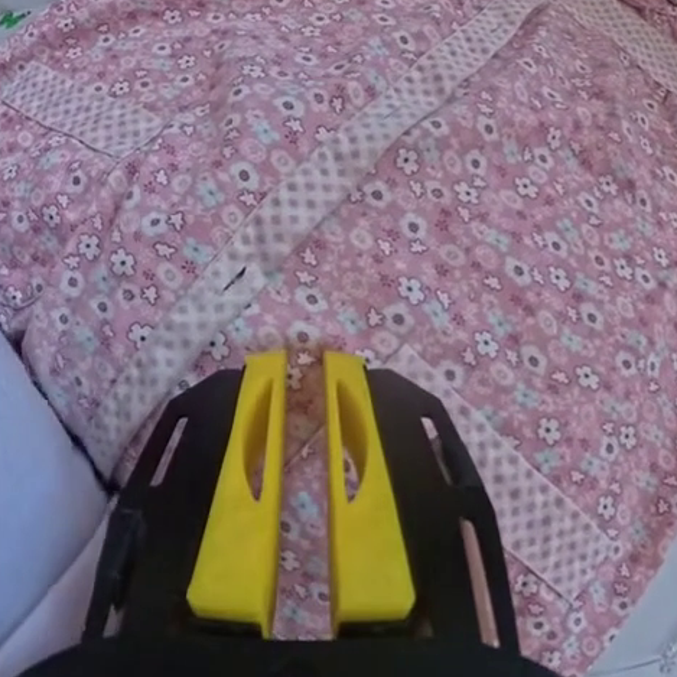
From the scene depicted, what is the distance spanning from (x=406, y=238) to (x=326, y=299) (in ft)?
0.149

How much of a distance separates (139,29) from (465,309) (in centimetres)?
25.9

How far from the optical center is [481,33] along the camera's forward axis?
19.2cm

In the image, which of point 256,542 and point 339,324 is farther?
point 339,324

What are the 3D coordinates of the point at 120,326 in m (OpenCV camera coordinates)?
(-0.095, -0.006, 0.161)

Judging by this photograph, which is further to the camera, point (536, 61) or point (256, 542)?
point (536, 61)

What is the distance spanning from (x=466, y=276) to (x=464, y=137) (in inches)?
2.75

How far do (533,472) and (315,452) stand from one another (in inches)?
3.86

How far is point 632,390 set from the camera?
17.1 cm

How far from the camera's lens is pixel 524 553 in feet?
0.519

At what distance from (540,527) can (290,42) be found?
273 mm

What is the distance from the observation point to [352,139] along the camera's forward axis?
177mm

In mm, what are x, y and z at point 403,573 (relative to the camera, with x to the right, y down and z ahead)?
(12, 39, 62)

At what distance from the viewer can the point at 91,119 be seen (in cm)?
17.9

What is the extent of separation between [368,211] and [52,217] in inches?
6.00

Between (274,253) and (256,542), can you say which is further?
(274,253)

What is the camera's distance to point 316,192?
0.571 ft

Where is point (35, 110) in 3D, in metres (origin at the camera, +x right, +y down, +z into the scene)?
(-0.177, -0.144, 0.181)

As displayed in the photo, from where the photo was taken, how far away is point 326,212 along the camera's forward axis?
0.175 metres

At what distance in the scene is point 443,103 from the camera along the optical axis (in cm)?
18.4

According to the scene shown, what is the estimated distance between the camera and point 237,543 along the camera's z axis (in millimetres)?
64
